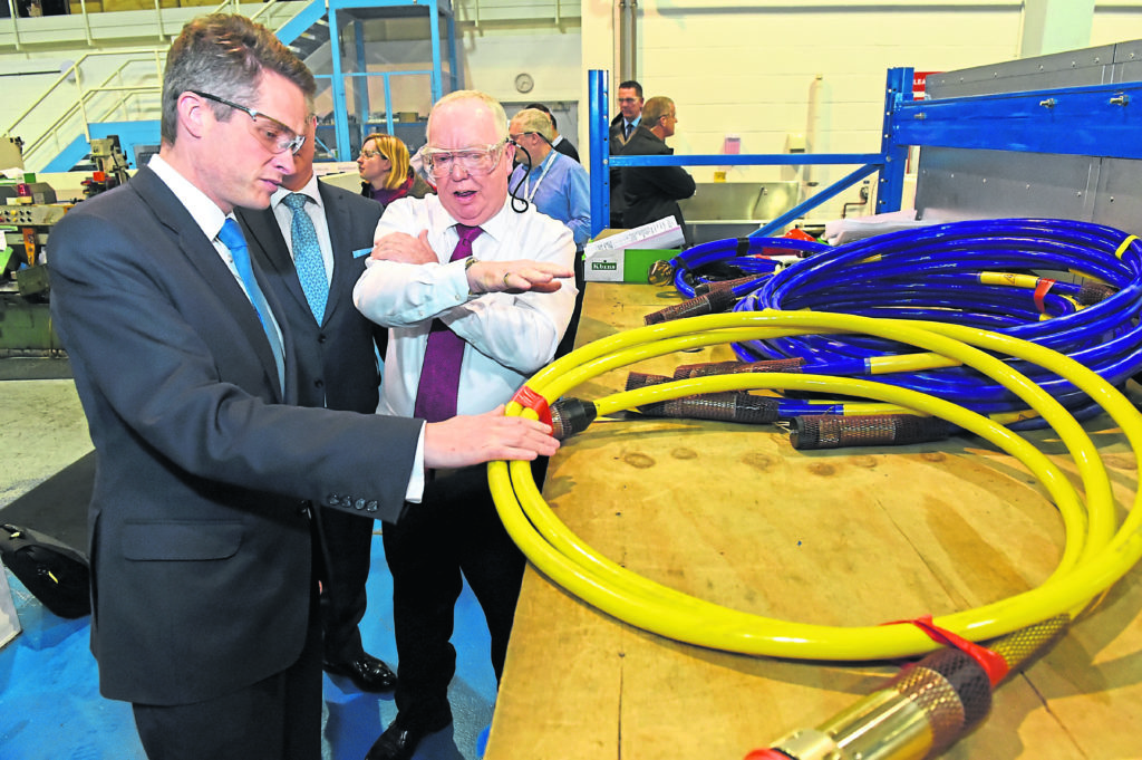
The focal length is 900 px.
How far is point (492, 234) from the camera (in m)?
1.63
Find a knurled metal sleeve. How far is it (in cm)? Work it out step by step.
Location: (864, 431)
Edges: (790, 434), (950, 427)
Apparent size = sqrt((950 - 790)**2 + (434 - 427)**2) = 160 px
True size ~ 23.2 cm
Depth = focal length * true size / apparent size = 900 * 23.2 / 160 = 130.5 cm
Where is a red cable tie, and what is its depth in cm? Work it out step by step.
Location: (964, 646)
Edges: (892, 621), (1006, 672)
Apparent size = sqrt((1006 - 892)**2 + (672 - 621)**2) = 125 px
True size ~ 11.3 cm
Depth = focal length * true size / apparent size = 900 * 11.3 / 125 = 81.4 cm
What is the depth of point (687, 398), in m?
1.42
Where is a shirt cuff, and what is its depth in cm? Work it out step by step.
Location: (417, 472)
Edges: (414, 503), (423, 425)
Apparent size = sqrt((423 - 414)**2 + (503 - 425)**2) = 79 px
True size ~ 9.3 cm
Depth = focal length * true size / apparent size = 900 * 9.3 / 79 = 105.9 cm
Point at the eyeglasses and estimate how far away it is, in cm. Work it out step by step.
Location: (265, 128)
Edges: (191, 90), (300, 148)
Apparent size = sqrt((300 - 191)**2 + (148 - 90)**2) = 123 px
True size ~ 16.4 cm
Depth = focal length * true size / apparent size = 900 * 16.4 / 123 = 120.0 cm
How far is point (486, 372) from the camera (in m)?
1.57
